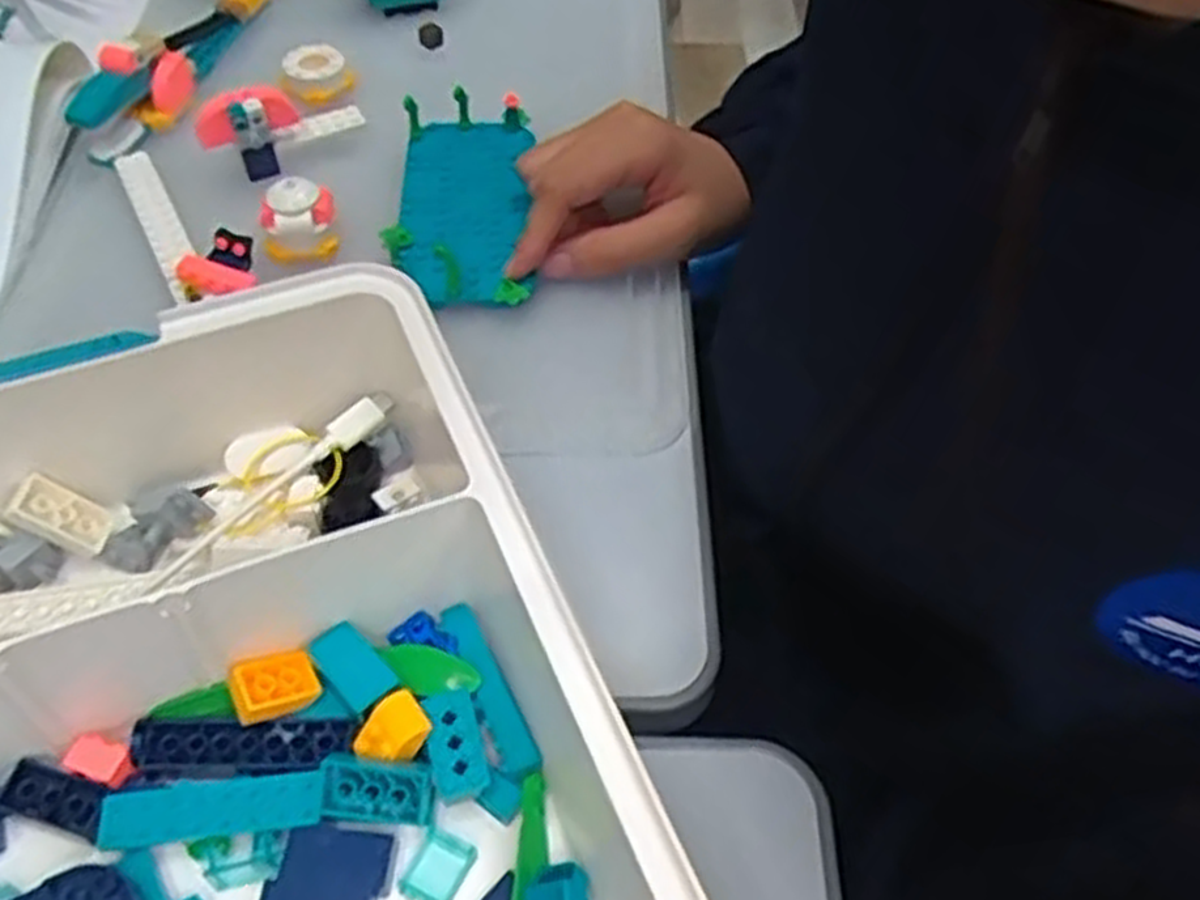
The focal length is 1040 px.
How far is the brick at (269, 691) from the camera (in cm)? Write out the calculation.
Opposite edges: (231, 698), (315, 670)
Physical span: about 2.8 cm
Span in the image = sqrt((315 - 231)^2 + (698 - 670)^2) = 89 px
Distance from the camera = focal length * physical span / span in the image = 1040 * 2.8 / 89 = 32.7 cm
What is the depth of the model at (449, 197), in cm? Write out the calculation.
Opposite edges: (458, 85), (458, 305)
Physical span: about 10.1 cm
Span in the image = 305 - 85 = 220 px
Distance from the camera = focal length * physical span / span in the image = 1040 * 10.1 / 220 = 47.7 cm
